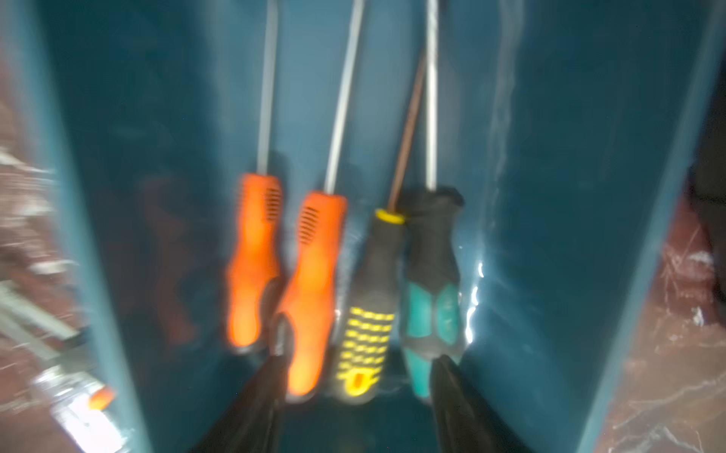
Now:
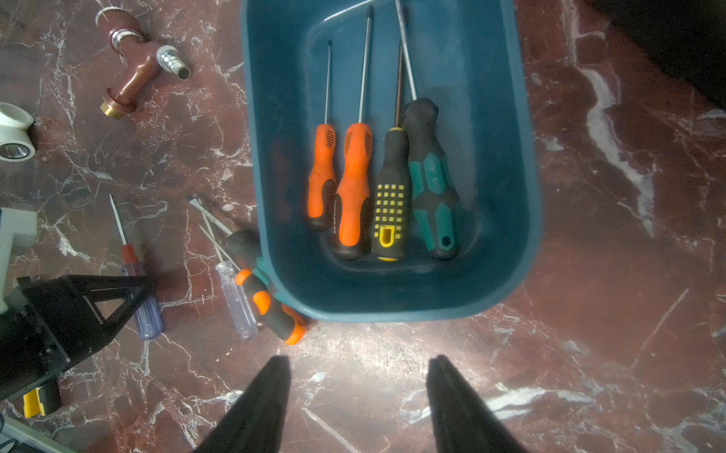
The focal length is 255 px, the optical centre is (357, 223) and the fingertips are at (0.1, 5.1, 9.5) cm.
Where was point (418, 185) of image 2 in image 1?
[419, 321]
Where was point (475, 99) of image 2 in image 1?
[509, 188]
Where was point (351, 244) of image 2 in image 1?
[304, 392]
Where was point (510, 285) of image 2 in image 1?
out of view
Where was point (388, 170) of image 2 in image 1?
[376, 292]
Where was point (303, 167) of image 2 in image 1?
[213, 236]
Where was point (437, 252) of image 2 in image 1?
[428, 401]
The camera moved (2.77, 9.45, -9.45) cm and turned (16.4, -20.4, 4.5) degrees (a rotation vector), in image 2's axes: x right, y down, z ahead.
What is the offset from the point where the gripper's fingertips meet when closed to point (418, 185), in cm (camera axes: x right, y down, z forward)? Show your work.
In image 1: (419, 321)
Lens distortion: small
With the camera's turn undone = (419, 321) rotated by (-16.4, 20.4, -4.5) degrees = (571, 440)
Shift in y = 440 − 185 = 255 px
Pixels from centre = 440 − 223 = 217 px
Depth = (focal length × move down − pixels from centre × move ahead) / shift = (255 × 9.45 − 217 × (-9.45)) / 255 = (2409.75 − (-2050.65)) / 255 = 4460.4 / 255 = 17.5 cm
Right of the camera = (x − centre x) × depth / focal length = (418 − 357) × 17.5 / 255 = 4.2 cm
Down from the camera = (y − centre y) × depth / focal length = (185 − 223) × 17.5 / 255 = -2.6 cm
From the fingertips = (right, down, depth) − fingertips = (4.2, -2.6, 17.5) − (0.1, 5.1, 9.5) = (4.1, -7.7, 8.0) cm
Between the fingers? no
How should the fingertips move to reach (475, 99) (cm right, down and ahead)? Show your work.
In image 1: (509, 188)
Lens distortion: small
With the camera's turn undone = (509, 188) rotated by (-16.4, 20.4, -4.5) degrees = (670, 242)
Shift in x = 670 − 475 = 195 px
Pixels from centre = 670 − 357 = 313 px
Depth = (focal length × move right − pixels from centre × move ahead) / shift = (255 × 2.77 − 313 × (-9.45)) / 195 = (706.35 − (-2957.85)) / 195 = 3664.2 / 195 = 18.8 cm
Right of the camera ≈ 8.7 cm
Down from the camera ≈ -8.5 cm
From the fingertips = (right, down, depth) − fingertips = (8.7, -8.5, 18.8) − (0.1, 5.1, 9.5) = (8.6, -13.6, 9.3) cm
Between the fingers? no
